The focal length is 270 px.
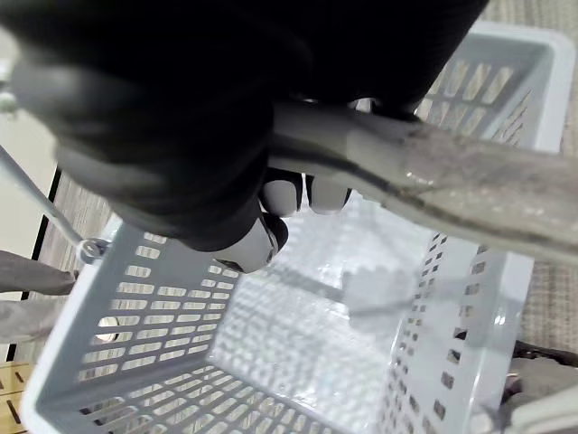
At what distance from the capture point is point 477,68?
0.625 feet

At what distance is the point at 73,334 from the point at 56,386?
1.64 inches

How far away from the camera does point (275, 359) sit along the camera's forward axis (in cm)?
34.0

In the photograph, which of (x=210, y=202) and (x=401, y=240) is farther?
(x=401, y=240)

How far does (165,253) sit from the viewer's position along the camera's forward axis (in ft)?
0.829

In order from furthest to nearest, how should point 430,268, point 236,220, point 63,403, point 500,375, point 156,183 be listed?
point 430,268 → point 63,403 → point 500,375 → point 236,220 → point 156,183

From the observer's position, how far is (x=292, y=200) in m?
0.106

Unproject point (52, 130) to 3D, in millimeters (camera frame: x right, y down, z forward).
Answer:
(-39, -17, 46)

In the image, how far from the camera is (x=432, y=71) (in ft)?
0.232

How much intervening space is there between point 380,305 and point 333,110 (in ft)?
0.974

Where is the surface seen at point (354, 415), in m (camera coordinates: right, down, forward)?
(0.081, 0.210, 0.305)

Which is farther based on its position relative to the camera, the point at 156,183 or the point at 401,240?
the point at 401,240

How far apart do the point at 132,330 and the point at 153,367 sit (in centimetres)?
6.5

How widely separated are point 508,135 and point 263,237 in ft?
0.641

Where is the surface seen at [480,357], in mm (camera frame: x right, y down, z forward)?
(90, 59, 123)

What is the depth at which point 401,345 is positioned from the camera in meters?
0.286

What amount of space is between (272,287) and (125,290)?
0.177 m

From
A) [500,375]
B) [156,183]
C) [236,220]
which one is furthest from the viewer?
[500,375]

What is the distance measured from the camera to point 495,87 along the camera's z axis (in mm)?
203

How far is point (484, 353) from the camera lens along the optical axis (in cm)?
12.2

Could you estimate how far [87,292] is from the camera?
20.3 cm

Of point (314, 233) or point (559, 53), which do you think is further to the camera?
point (314, 233)

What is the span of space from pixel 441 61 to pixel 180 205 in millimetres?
72
